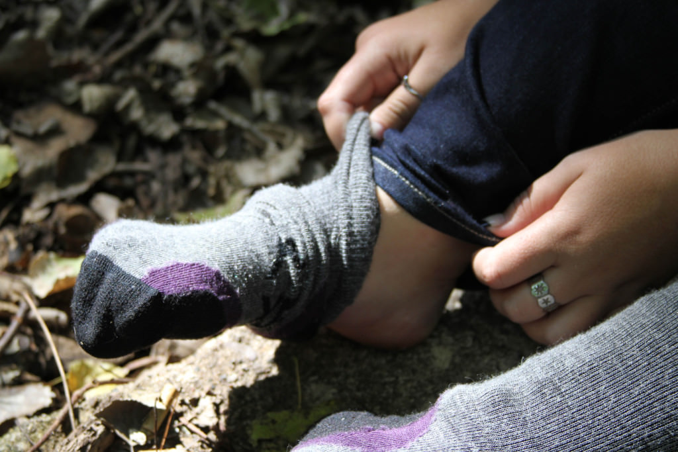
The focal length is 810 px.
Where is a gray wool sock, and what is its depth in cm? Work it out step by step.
Pixel: (234, 265)
Edges: (74, 319), (377, 214)
Span in the image = √((377 − 74)² + (319 − 214)²) = 321 px
Actual span ≈ 19.7 cm
Depth = focal length × actual span ÷ span in the image = 810 × 19.7 ÷ 321 = 49.7 cm
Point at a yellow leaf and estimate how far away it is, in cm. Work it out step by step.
Pixel: (92, 374)
Edges: (65, 376), (128, 372)
Span in the image = √((128 − 65)² + (376 − 372)²) = 63 px
Actual span ≈ 4.3 cm
Depth = focal length × actual span ÷ span in the image = 810 × 4.3 ÷ 63 = 55.3 cm
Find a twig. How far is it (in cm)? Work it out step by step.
Pixel: (53, 351)
Edges: (25, 290), (75, 426)
Span in the image = √((75 − 25)² + (426 − 290)²) = 145 px
Actual span ≈ 10.2 cm
Depth = focal length × actual span ÷ span in the image = 810 × 10.2 ÷ 145 = 57.0 cm
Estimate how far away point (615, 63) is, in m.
0.50
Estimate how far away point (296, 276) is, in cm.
49.9
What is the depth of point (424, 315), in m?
0.55
